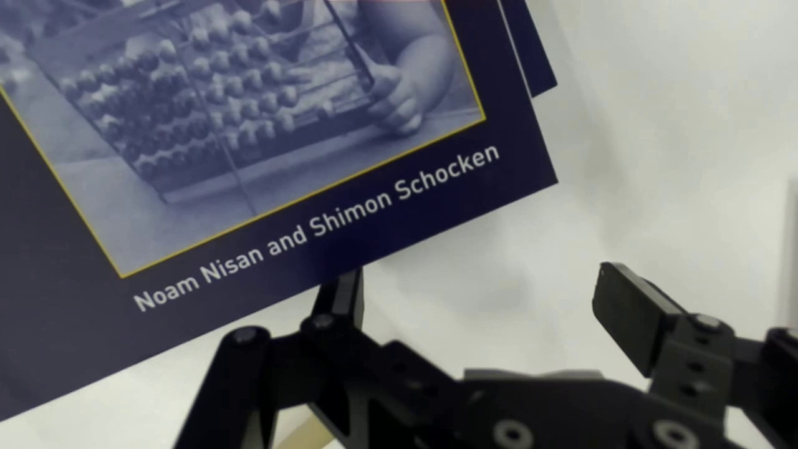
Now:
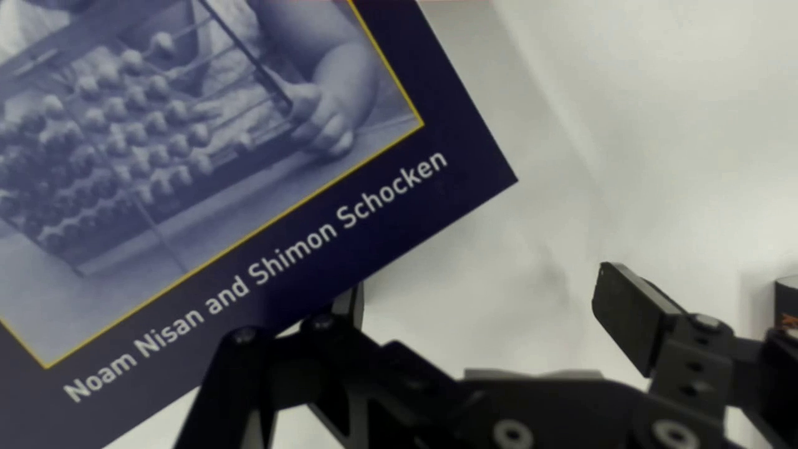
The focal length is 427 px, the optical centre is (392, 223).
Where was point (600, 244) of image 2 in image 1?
[651, 141]
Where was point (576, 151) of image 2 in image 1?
[634, 44]
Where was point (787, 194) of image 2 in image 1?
out of view
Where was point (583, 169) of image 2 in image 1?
[640, 64]
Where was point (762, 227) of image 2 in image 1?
out of view
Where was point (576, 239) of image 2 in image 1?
[628, 136]
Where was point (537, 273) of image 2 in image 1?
[586, 169]
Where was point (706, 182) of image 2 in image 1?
[764, 80]
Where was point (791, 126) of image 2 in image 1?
out of view
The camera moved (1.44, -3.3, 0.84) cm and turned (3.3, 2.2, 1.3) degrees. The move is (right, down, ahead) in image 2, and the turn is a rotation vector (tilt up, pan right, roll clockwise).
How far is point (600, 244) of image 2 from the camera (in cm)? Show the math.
In image 1: (651, 141)
Lens distortion: small
With the camera's turn undone = (651, 141) rotated by (-3.3, -2.2, -1.3) degrees = (625, 162)
Disparity in y = 162 − 244 = -82 px
Pixels from centre = 162 − 223 = -61 px
Depth = (focal length × move down − pixels from centre × move ahead) / disparity = (427 × (-3.3) − (-61) × 0.84) / (-82) = (-1409.1 − (-51.24)) / (-82) = -1357.86 / (-82) = 16.6 cm
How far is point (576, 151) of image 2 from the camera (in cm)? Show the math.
In image 1: (634, 44)
Lens distortion: small
With the camera's turn undone = (634, 44) rotated by (-3.3, -2.2, -1.3) degrees = (604, 71)
Disparity in y = 71 − 151 = -80 px
Pixels from centre = 71 − 223 = -152 px
Depth = (focal length × move down − pixels from centre × move ahead) / disparity = (427 × (-3.3) − (-152) × 0.84) / (-80) = (-1409.1 − (-127.68)) / (-80) = -1281.42 / (-80) = 16.0 cm
